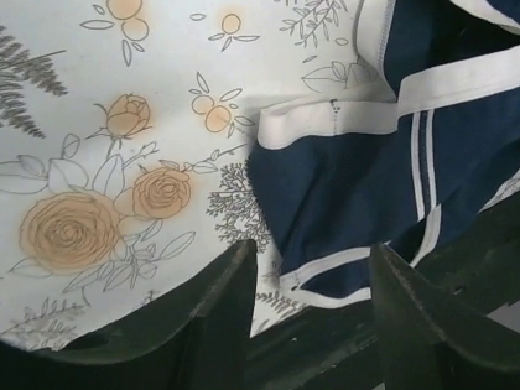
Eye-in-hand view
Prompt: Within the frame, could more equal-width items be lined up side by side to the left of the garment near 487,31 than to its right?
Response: yes

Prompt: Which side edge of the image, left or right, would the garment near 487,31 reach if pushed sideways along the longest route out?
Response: left

